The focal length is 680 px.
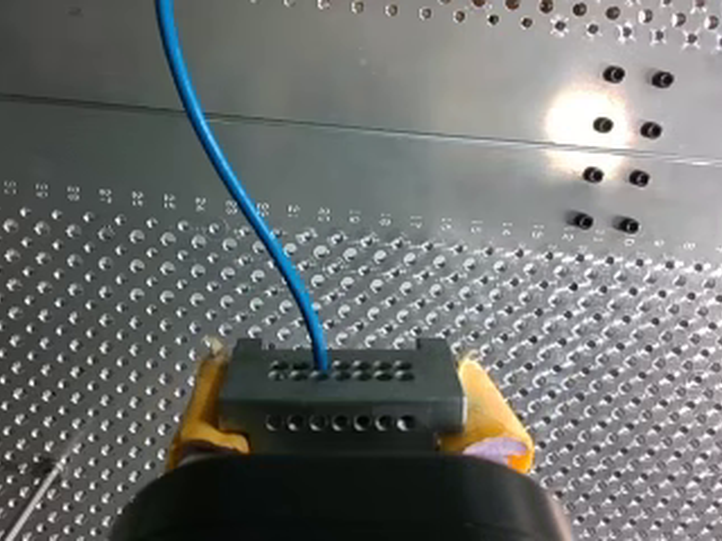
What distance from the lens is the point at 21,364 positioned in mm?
458

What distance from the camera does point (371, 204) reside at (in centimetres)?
43.8

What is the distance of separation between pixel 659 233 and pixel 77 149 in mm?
375

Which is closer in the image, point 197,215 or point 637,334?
point 197,215

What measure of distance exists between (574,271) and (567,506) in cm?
18.4

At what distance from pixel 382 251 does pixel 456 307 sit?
6.5 cm

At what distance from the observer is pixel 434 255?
450 millimetres

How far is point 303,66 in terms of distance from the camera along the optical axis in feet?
1.35

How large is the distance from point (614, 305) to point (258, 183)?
0.829 ft

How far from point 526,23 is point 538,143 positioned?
2.78 inches

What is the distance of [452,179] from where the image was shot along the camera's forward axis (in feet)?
1.43

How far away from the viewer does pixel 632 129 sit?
433 millimetres

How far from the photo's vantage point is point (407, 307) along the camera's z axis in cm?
45.9

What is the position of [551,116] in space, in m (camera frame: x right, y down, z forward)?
(0.117, -0.095, 0.428)

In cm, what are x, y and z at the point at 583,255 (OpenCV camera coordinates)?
(14.6, -0.9, 45.6)

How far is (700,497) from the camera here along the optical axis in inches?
20.26

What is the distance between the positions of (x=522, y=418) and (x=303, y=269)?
191 mm

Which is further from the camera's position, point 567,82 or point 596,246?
point 596,246

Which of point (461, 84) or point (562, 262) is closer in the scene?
point (461, 84)

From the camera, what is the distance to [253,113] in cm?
41.8

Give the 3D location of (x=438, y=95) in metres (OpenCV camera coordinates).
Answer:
(0.047, -0.107, 0.421)
